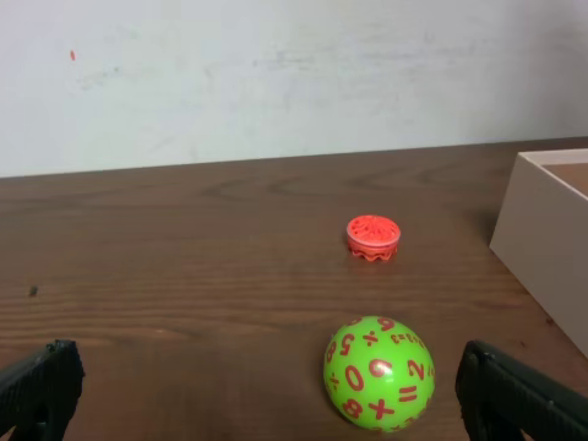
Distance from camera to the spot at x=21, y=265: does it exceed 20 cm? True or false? true
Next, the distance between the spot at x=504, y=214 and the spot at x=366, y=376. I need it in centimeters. The straight-line distance between the spot at x=504, y=214 and the spot at x=366, y=376 is 24.5 cm.
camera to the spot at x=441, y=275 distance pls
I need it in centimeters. In camera coordinates, the spot at x=441, y=275 has a depth of 37.9 cm.
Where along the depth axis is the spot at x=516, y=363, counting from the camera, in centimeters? From the viewpoint of this photo, the spot at x=516, y=363 is 8.4 cm away.
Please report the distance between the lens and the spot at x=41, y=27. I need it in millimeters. The range from the camera to the spot at x=41, y=27 is 473 mm.
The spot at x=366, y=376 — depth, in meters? The depth of the spot at x=366, y=376 is 0.218 m.
